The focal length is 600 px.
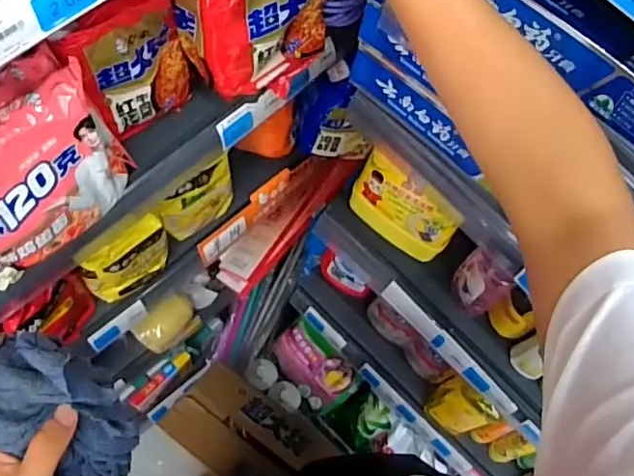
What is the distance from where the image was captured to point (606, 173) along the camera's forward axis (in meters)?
0.30

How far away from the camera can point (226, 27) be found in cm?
50.2

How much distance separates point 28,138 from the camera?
0.41 m

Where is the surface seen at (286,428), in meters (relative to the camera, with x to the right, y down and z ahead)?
(-0.040, 0.341, 1.033)

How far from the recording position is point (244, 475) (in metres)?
1.01

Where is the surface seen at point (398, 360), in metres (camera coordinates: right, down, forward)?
(0.150, 0.218, 1.042)

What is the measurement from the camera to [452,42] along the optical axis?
1.052 ft

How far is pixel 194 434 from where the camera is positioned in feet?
3.33

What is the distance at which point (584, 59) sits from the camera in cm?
39.5

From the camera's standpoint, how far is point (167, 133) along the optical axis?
591 mm

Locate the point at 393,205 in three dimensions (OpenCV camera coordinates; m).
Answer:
(0.097, -0.037, 0.744)

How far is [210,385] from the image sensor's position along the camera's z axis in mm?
1048
